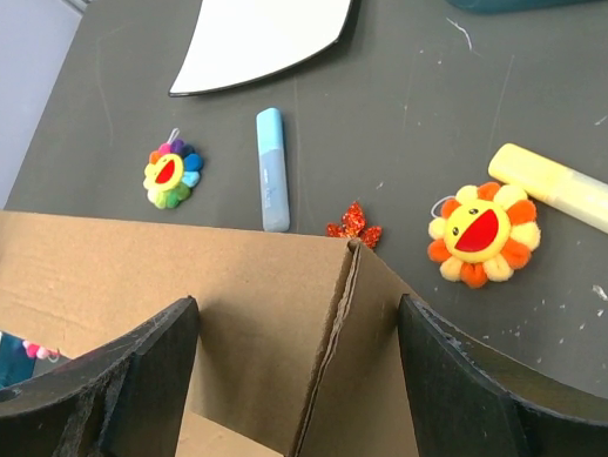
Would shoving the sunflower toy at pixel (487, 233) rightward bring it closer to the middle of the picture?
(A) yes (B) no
(B) no
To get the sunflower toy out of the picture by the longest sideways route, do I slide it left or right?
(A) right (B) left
(B) left
